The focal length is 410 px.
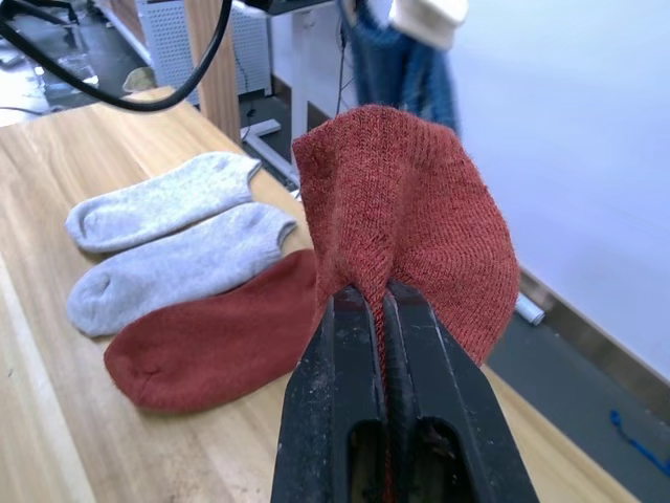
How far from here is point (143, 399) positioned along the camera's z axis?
0.254 meters

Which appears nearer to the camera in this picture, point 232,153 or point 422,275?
point 422,275

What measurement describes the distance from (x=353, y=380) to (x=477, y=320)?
0.197ft

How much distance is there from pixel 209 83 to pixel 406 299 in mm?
500

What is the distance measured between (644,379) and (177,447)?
3.781 feet

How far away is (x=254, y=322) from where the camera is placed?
1.004ft

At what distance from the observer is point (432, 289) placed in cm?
11.2

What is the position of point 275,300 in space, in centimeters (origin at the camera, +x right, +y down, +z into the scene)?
(-5.0, 3.8, 32.4)

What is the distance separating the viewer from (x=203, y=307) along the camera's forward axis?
0.305 meters

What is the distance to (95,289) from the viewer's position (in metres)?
0.304

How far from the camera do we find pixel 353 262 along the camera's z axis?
0.342 ft

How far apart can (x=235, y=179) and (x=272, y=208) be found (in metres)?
0.060

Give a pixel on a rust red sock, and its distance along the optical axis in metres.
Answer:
(408,210), 0.120 metres

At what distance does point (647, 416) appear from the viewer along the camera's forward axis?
100.1 cm

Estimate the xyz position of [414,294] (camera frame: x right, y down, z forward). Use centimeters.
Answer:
(1.6, 0.9, 9.0)

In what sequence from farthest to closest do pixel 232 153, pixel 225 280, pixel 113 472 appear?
pixel 232 153
pixel 225 280
pixel 113 472

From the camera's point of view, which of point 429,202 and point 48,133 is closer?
point 429,202

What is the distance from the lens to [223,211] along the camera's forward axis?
39.6 cm
